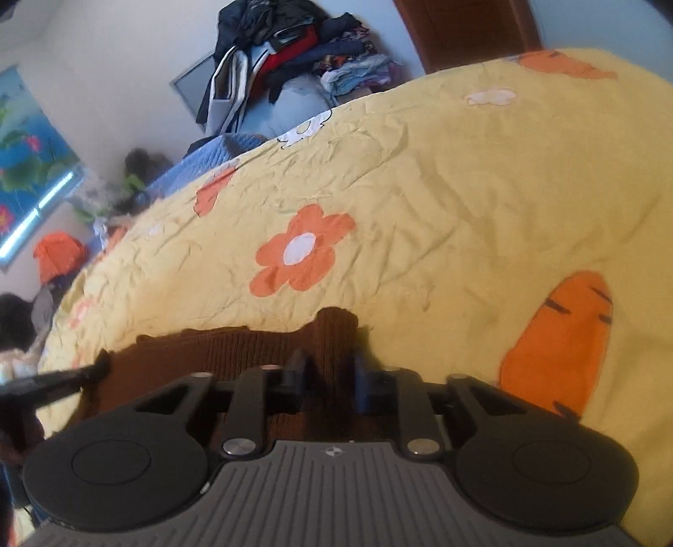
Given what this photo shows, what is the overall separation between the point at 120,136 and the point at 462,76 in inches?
121.21

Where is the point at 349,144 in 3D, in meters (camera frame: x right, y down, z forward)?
(0.019, -0.162, 0.343)

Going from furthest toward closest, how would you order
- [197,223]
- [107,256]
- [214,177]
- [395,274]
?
[107,256] > [214,177] > [197,223] > [395,274]

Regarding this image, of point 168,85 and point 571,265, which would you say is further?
point 168,85

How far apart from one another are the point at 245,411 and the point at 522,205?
7.42 inches

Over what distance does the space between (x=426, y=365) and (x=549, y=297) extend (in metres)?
0.07

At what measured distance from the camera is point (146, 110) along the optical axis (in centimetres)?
206.5

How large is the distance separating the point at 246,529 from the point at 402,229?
0.644 feet

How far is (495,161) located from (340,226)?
0.443ft

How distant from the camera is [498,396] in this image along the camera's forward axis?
73 millimetres

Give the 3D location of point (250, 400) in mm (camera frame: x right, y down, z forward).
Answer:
(-22, 31, 75)

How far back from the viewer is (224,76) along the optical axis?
1.39 m

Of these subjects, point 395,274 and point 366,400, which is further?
point 395,274

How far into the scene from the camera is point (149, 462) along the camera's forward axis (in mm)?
47

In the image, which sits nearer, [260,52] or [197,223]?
[197,223]

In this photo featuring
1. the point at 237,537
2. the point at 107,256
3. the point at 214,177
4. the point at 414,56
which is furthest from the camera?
the point at 414,56

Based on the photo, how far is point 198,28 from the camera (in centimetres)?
156.3

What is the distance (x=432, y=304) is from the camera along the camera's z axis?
0.525 ft

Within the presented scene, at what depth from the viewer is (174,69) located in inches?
71.12

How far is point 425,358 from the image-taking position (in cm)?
14.2

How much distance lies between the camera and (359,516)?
41 millimetres

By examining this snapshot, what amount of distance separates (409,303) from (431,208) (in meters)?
0.08

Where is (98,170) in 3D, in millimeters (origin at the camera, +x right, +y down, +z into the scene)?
(-2047, -971, 2030)
